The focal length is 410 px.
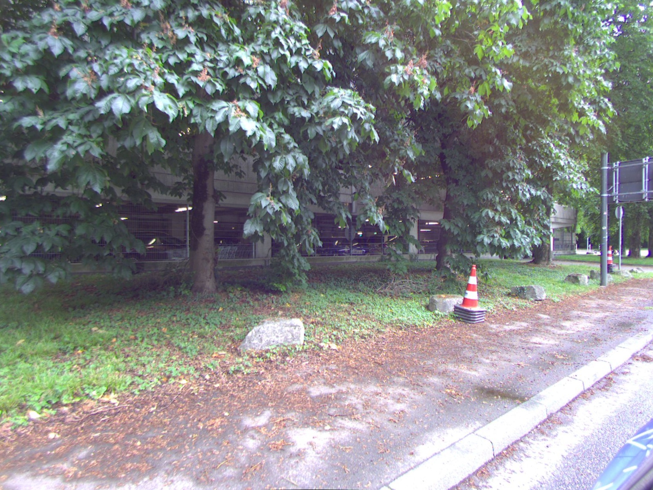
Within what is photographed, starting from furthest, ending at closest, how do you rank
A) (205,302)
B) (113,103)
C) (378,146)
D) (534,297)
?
(534,297) > (205,302) > (378,146) > (113,103)

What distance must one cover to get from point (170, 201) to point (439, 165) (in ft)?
26.2

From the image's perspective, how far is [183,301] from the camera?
20.8 feet

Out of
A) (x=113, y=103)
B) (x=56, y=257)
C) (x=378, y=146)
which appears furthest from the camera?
(x=378, y=146)

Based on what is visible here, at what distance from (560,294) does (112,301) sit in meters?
10.1

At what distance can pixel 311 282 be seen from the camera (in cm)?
965

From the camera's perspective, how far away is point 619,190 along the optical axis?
1340cm

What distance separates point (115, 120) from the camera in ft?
10.9

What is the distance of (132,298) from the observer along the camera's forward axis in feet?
21.0

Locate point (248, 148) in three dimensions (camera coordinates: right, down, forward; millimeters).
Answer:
(-665, -791, 3405)

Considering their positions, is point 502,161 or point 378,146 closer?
point 378,146

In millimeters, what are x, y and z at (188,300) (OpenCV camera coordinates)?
(-2207, 849, 6431)

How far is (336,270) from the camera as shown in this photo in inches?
481

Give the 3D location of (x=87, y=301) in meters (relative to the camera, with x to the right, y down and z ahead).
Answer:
(-3.52, 0.79, 5.86)

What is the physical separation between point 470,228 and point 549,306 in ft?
7.29

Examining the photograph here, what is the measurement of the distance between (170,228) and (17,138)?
274 inches

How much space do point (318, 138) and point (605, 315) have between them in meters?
7.14

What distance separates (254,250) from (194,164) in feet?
20.2

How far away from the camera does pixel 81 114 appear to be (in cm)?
329

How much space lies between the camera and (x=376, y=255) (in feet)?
53.8

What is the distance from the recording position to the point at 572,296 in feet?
34.2

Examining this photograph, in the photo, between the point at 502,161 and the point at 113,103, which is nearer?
the point at 113,103

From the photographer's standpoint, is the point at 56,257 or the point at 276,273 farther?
the point at 276,273
